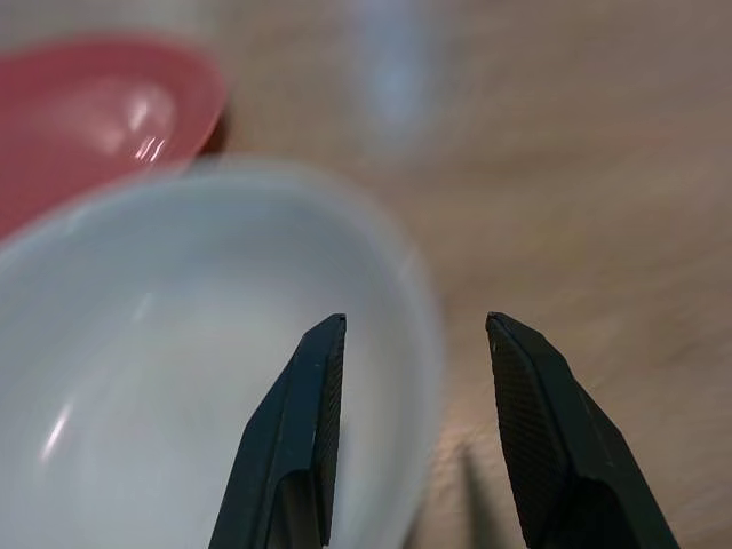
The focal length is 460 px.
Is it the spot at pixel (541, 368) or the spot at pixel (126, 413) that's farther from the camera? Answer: the spot at pixel (126, 413)
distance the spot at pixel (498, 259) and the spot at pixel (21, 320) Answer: 163 mm
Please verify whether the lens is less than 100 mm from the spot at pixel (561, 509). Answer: yes
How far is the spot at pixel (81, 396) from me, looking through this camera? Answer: 151 mm
